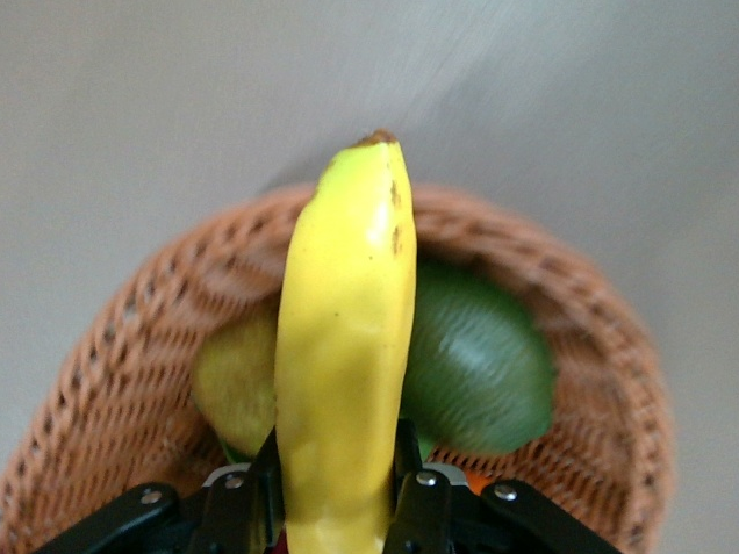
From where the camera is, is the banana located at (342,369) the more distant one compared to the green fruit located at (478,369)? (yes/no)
no

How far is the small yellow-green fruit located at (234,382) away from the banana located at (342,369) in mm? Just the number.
77

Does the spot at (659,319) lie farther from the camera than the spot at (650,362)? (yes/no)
yes

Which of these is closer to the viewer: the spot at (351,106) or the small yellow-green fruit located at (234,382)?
small yellow-green fruit located at (234,382)

